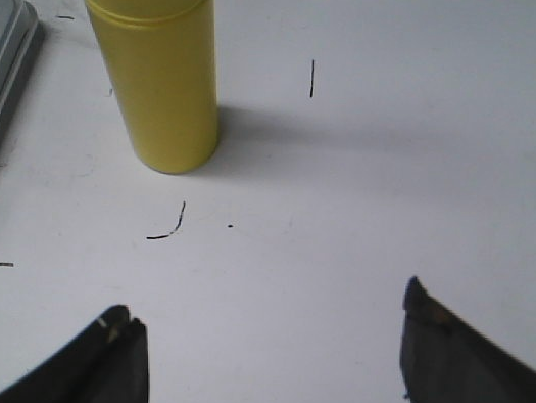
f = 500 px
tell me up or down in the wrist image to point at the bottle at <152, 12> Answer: up
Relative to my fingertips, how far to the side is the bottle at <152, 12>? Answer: left 2.1 in
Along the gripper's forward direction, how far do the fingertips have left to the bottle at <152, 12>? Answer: 5.7 in
